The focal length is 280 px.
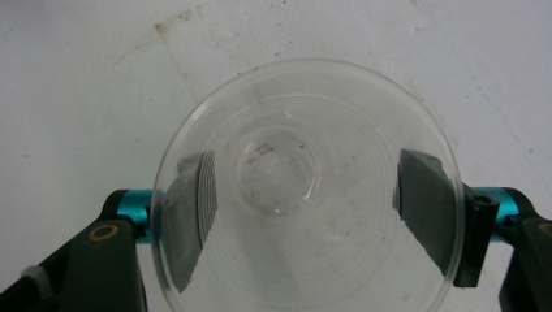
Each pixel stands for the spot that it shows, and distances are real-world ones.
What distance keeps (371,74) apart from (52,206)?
0.194 metres

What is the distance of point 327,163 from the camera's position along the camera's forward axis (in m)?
0.160

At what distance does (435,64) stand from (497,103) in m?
0.045

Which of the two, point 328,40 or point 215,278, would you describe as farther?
point 328,40

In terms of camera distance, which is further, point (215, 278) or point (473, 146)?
point (473, 146)

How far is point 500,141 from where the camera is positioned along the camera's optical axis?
0.171 meters

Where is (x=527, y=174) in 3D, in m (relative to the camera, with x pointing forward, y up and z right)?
(0.168, -0.011, 0.151)

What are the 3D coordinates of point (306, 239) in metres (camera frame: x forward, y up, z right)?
(0.154, -0.046, 0.017)

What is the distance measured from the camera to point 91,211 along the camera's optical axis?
15.0cm

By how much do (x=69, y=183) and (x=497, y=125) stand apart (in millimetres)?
251

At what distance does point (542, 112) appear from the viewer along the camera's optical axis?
0.576 ft

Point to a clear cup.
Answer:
(306, 189)

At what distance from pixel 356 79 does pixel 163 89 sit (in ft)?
0.372

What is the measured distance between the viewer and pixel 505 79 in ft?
0.583

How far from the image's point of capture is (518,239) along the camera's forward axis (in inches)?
2.56

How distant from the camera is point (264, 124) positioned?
161 millimetres

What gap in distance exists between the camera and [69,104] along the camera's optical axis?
158 millimetres
